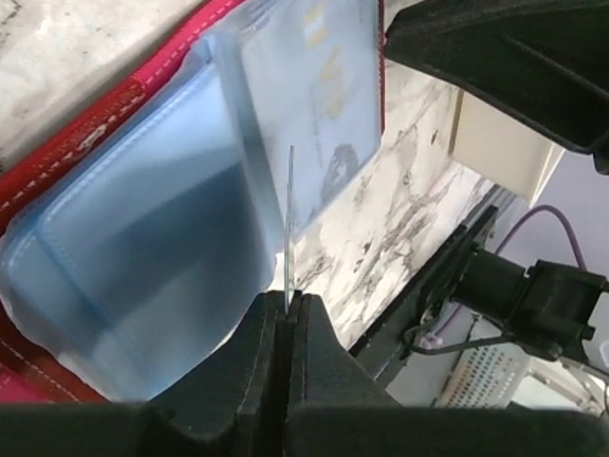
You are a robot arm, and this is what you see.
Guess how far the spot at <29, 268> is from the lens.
107 mm.
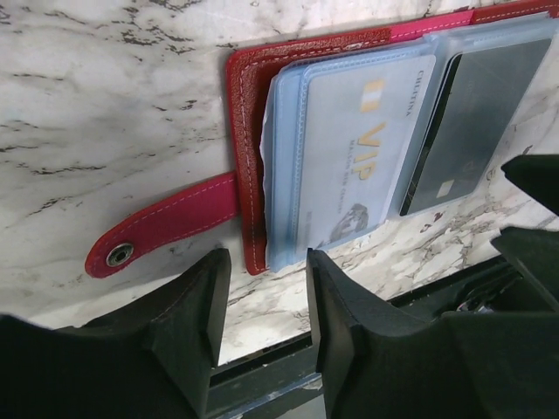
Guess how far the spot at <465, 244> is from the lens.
302 mm.
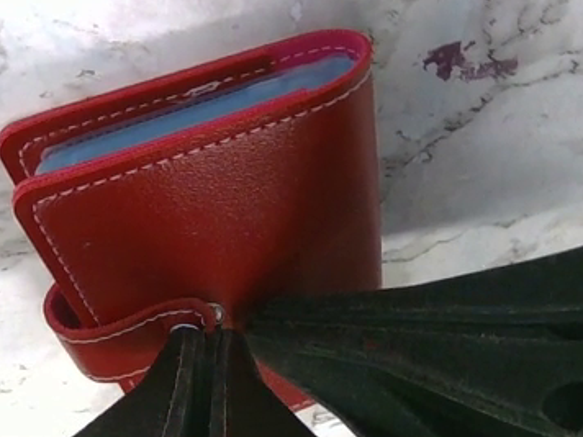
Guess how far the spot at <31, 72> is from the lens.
120 mm.
